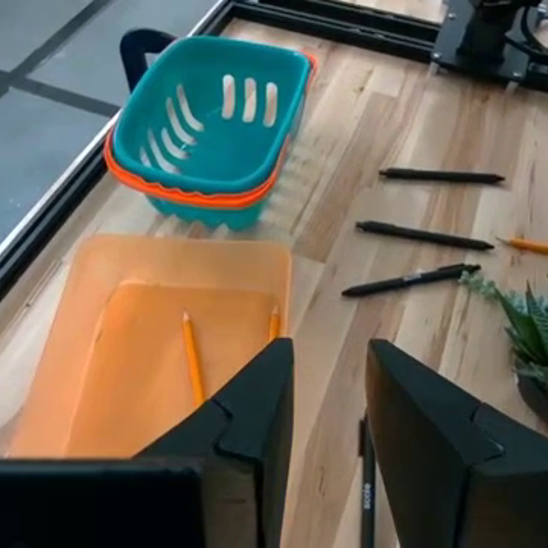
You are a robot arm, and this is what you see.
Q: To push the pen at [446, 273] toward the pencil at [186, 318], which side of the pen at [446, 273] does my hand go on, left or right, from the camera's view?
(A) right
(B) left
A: A
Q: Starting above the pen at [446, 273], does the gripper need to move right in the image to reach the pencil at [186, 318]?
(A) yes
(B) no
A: B
